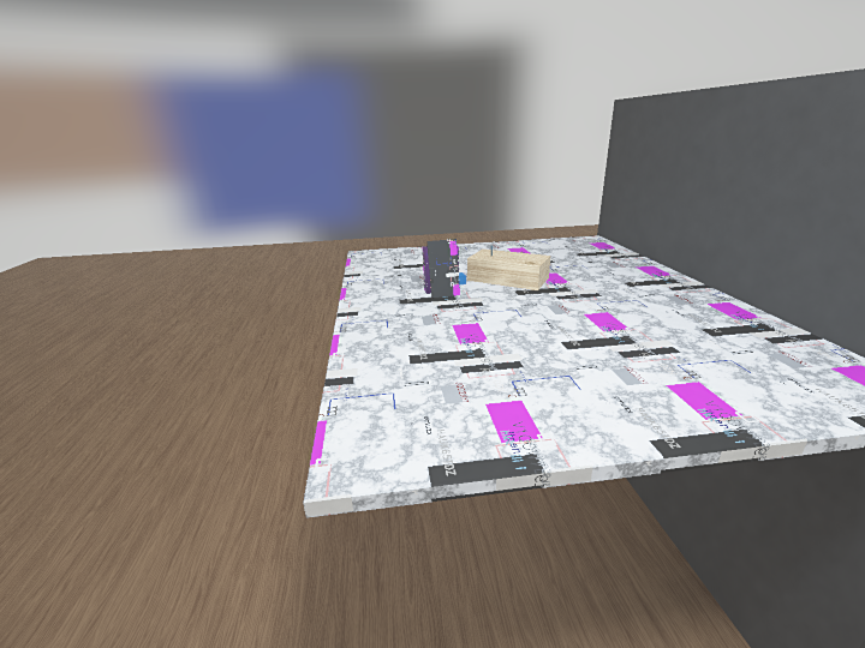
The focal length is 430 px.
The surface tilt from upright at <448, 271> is 15 degrees.
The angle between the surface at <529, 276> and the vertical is 0 degrees.
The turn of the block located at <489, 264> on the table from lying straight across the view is 28 degrees.
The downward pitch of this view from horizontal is 24 degrees.
